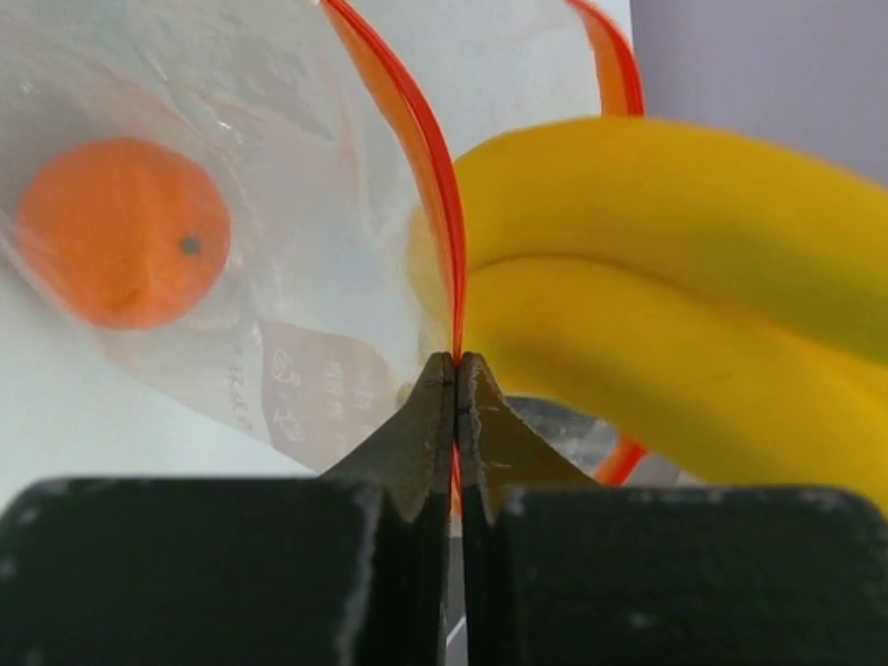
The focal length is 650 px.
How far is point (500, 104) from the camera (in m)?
0.531
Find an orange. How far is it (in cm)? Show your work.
Position in the image: (122, 220)
Opposite edges: (56, 158), (198, 300)
Span in pixels = sqrt((198 - 56)**2 + (300 - 158)**2) = 201 px
True span ~ 8.7 cm
Depth = focal length * true span / span in pixels = 650 * 8.7 / 201 = 28.1 cm
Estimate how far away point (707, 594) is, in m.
0.031
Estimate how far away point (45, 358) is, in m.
0.271
